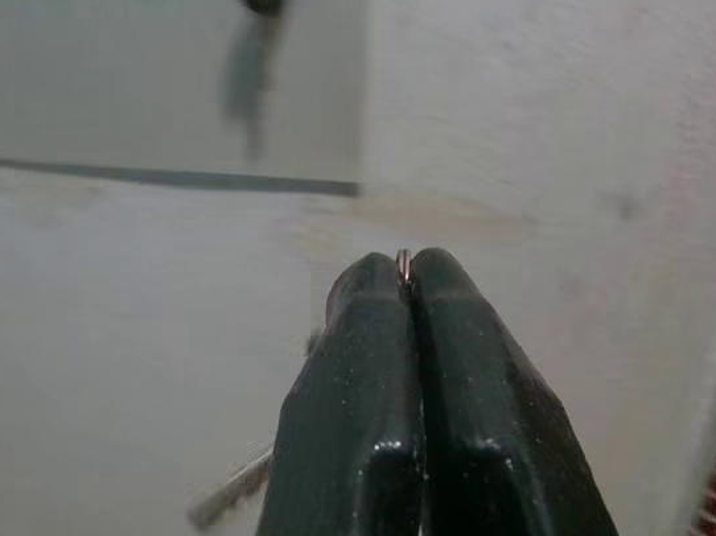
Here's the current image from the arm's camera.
camera range to the surface at (148, 301): 39.9 centimetres
the surface at (609, 264) depth: 33.6 centimetres
the surface at (632, 45) depth from viewpoint: 28.8 centimetres
the surface at (687, 124) camera depth: 29.9 centimetres
